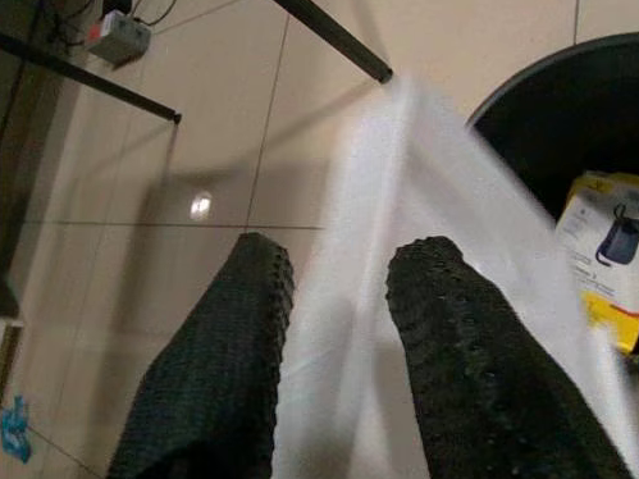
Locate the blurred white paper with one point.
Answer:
[464, 205]

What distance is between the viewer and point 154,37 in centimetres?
133.2

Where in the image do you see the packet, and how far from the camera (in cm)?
(611, 250), 49.6 cm

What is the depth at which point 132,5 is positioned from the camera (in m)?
1.464

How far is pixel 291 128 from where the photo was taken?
926 mm

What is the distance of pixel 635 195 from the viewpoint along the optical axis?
51.5 cm

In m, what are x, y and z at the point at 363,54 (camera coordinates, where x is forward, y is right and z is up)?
(0.754, 0.064, 0.274)

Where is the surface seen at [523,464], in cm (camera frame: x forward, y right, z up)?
(5.7, 2.2, -2.4)

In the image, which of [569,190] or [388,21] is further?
[388,21]

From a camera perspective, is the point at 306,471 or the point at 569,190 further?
the point at 569,190

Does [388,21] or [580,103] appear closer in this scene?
[580,103]

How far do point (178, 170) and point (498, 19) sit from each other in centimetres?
71.0

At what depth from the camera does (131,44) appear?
132.5 centimetres

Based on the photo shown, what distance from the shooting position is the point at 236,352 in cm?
6.5

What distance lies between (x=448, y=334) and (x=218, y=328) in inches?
1.21

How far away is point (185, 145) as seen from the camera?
1.129 metres

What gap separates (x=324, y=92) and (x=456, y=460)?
0.876m

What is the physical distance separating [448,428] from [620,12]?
72.0cm

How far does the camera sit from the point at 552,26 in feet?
2.188

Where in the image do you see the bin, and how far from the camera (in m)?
[619,77], 0.404 m
